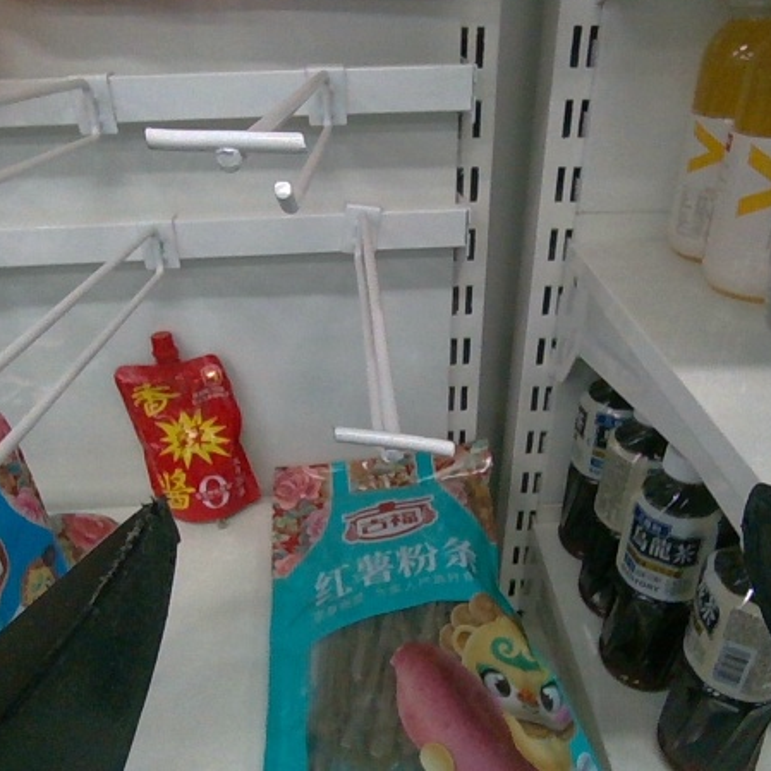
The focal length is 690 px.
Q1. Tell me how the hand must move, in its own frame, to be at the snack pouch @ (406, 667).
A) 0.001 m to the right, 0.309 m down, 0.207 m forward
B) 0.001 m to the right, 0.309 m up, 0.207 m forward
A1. A

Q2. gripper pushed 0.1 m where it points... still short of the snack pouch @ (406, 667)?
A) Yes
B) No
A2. A

